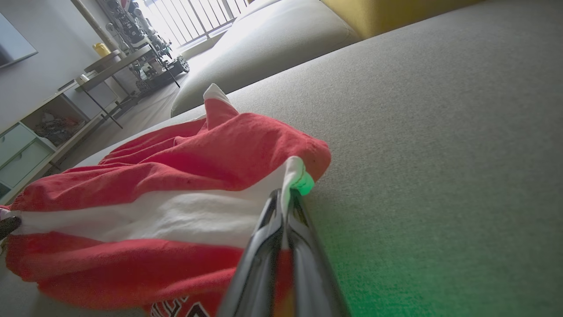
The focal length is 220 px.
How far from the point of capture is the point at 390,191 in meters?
0.130

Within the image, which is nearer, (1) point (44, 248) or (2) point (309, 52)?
(1) point (44, 248)

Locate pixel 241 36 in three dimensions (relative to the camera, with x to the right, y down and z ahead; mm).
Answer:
(-152, -467, 841)

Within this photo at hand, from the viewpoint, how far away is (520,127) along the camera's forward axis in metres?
0.126

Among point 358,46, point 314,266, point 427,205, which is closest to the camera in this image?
point 314,266

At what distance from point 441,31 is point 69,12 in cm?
364.3

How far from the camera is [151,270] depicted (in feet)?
0.365

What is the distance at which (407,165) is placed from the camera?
138mm

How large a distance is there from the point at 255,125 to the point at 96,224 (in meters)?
0.132

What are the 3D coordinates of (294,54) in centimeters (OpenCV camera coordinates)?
(3.3, -24.4, 52.1)

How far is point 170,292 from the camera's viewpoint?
105 millimetres

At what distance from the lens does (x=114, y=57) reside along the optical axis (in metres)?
2.267

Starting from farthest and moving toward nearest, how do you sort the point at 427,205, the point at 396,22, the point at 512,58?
the point at 396,22, the point at 512,58, the point at 427,205

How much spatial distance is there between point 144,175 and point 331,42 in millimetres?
491

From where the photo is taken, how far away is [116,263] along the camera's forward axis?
119 mm

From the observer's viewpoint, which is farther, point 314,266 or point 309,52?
point 309,52

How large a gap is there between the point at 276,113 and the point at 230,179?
13.2cm

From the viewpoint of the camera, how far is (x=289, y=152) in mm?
106

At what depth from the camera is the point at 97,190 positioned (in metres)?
0.156

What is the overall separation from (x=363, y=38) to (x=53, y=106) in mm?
2604

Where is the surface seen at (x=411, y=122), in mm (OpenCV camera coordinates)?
(96, -26, 161)

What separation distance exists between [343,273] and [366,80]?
7.37 inches

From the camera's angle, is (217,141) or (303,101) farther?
(303,101)
